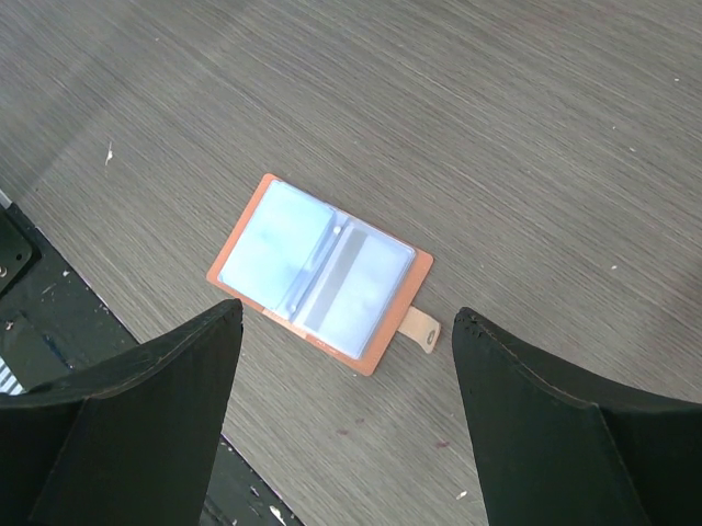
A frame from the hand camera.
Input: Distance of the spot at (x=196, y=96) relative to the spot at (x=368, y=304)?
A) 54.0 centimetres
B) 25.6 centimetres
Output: B
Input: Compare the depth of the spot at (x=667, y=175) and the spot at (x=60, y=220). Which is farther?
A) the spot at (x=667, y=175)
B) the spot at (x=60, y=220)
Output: B
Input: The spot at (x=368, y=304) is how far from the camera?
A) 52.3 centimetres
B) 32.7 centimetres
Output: B
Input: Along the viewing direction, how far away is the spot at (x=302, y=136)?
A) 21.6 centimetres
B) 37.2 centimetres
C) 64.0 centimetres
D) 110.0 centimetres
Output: B
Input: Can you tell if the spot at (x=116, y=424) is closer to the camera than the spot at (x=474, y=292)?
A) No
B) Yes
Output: B
